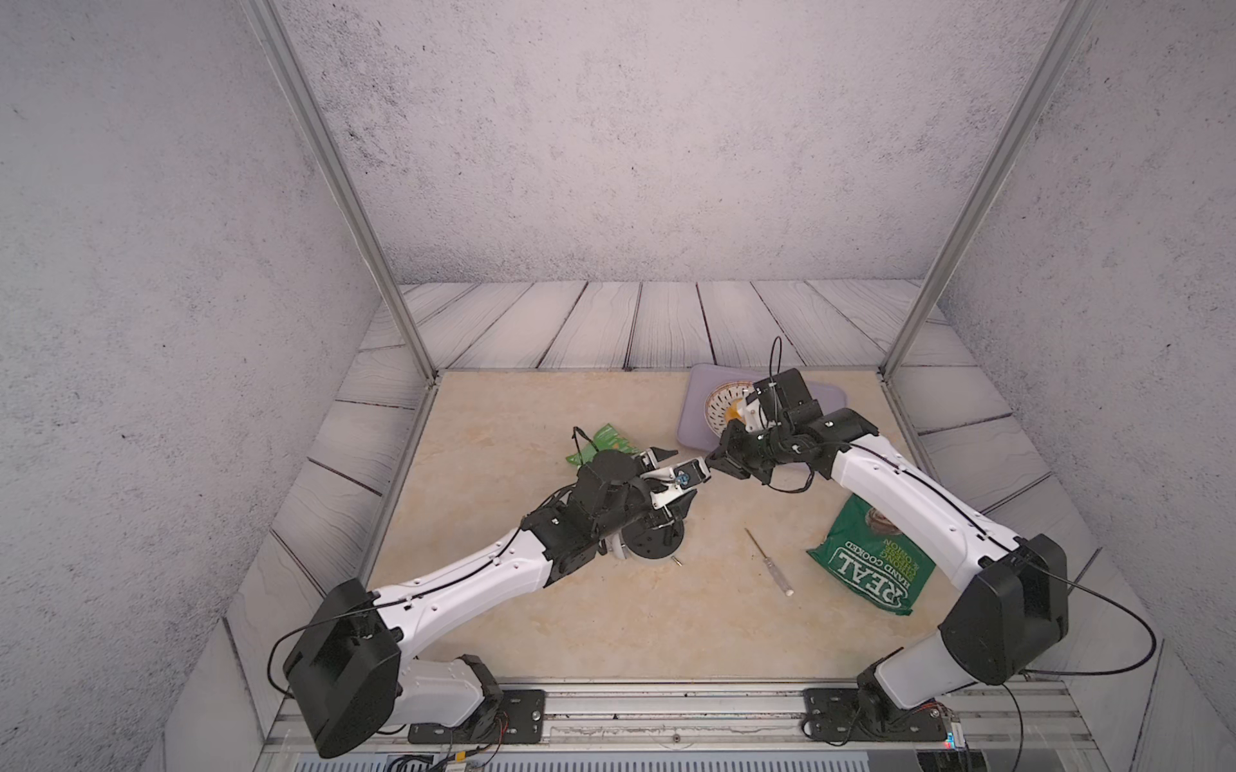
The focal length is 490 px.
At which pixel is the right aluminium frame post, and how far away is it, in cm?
(1079, 13), 70.6 cm
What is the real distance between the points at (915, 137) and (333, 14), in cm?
96.1
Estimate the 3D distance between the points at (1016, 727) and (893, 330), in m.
0.807
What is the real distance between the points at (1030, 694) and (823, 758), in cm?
37.0
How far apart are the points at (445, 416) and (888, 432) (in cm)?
103.8
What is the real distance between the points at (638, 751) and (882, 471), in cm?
54.7
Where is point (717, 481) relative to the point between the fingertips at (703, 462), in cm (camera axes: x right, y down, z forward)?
1.7, 2.6, -3.4
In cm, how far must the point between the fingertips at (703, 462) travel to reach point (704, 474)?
17.0
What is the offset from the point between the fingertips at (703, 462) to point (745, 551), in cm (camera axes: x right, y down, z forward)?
9.5, 18.0, 10.7
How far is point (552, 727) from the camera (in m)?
0.738
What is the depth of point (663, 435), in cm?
109.3
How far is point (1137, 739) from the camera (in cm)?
65.8
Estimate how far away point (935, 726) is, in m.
0.733
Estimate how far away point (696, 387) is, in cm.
118.8
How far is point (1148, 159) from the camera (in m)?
0.635
